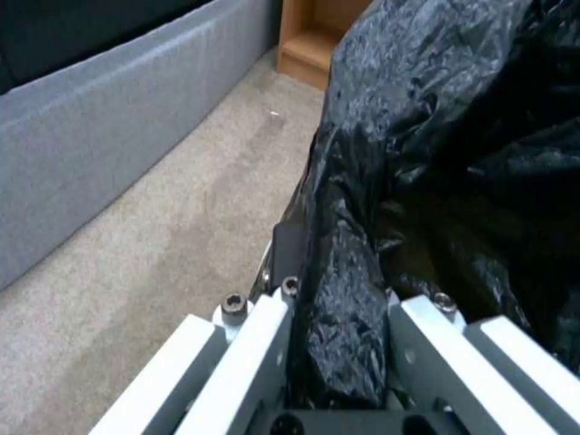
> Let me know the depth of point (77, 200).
approximately 18.2 in
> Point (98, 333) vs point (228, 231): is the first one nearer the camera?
yes
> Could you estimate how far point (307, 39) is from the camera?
approximately 38.5 in
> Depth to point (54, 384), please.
approximately 14.3 in
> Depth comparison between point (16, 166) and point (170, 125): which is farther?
point (170, 125)
